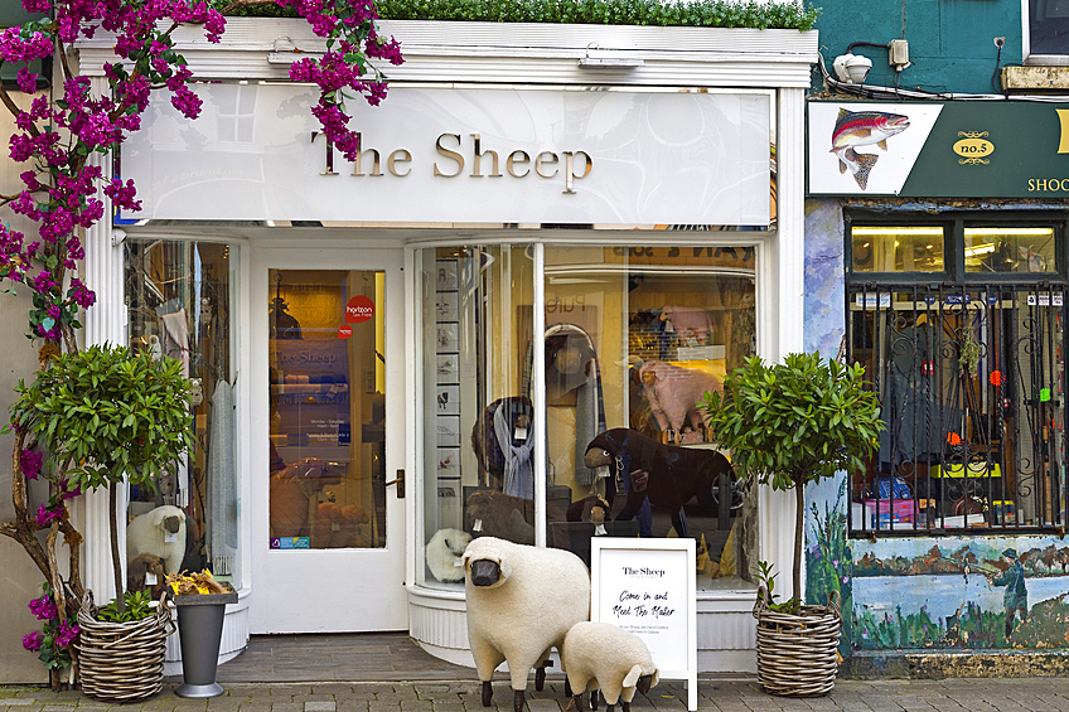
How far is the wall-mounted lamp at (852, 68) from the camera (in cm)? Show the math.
Edge pixels: (832, 66), (872, 66)
Physical size ≈ 23.7 cm
Size in pixels = 872 - 832 = 40 px
Focal length ≈ 1150 px
Depth = focal length * physical size / size in pixels = 1150 * 23.7 / 40 = 681.4 cm
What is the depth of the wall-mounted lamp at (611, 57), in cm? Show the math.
Edge pixels: (578, 58), (644, 61)
Physical size ≈ 38.2 cm
Size in pixels = sqrt((644 - 578)^2 + (61 - 58)^2) = 66 px
Depth = focal length * physical size / size in pixels = 1150 * 38.2 / 66 = 665.6 cm
